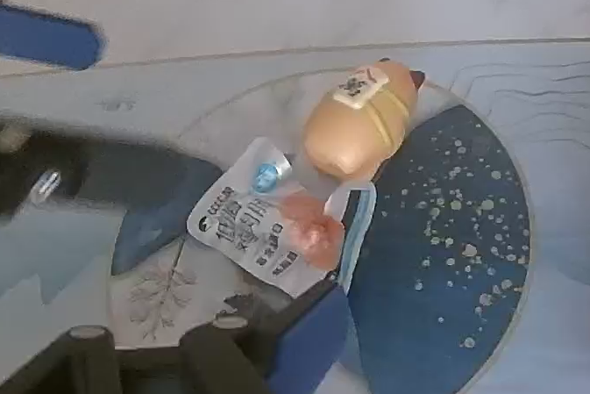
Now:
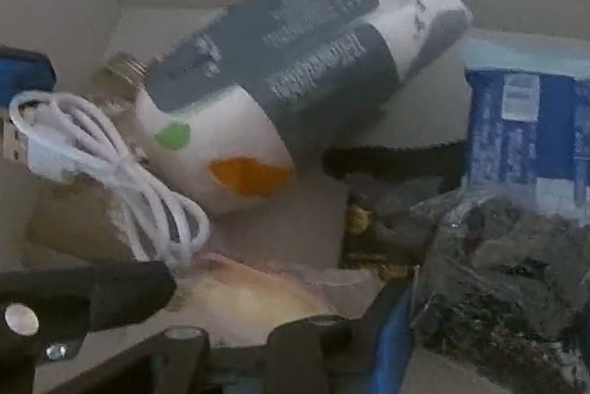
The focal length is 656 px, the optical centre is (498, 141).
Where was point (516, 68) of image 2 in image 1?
out of view
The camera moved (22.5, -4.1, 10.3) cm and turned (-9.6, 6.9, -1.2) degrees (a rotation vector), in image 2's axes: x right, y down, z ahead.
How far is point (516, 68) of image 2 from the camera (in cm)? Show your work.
In image 1: out of view, so can't triangulate
Depth by eye ~ 22.1 cm
